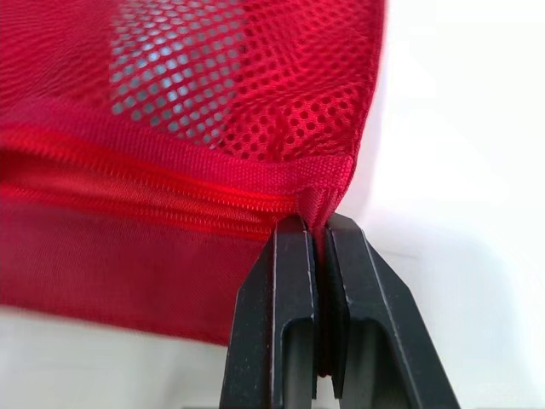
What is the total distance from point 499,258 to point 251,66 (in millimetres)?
110

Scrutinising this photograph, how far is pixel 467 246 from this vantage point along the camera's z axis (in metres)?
0.11

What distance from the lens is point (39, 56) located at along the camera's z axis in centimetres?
12.6

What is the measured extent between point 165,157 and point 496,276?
114mm

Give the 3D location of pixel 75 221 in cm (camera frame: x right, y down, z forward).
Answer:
(-6.3, 0.6, 10.4)

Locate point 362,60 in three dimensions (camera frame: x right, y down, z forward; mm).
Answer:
(34, -54, 125)

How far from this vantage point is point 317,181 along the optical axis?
0.304ft

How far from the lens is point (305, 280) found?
0.210 feet

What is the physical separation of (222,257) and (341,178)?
4.3 centimetres

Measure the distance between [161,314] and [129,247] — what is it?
23 mm

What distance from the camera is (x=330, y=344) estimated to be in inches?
2.67

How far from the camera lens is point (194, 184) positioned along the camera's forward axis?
0.325 feet

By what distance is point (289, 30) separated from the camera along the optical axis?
13.1 cm

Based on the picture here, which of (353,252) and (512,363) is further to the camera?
(512,363)

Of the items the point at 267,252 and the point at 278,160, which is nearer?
the point at 267,252

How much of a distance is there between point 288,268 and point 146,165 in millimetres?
57

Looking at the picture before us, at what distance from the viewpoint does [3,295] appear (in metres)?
0.10

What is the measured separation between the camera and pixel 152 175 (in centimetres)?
9.8

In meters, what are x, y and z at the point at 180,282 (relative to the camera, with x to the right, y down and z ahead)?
(-0.027, 0.024, 0.098)

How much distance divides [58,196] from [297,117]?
8.2cm
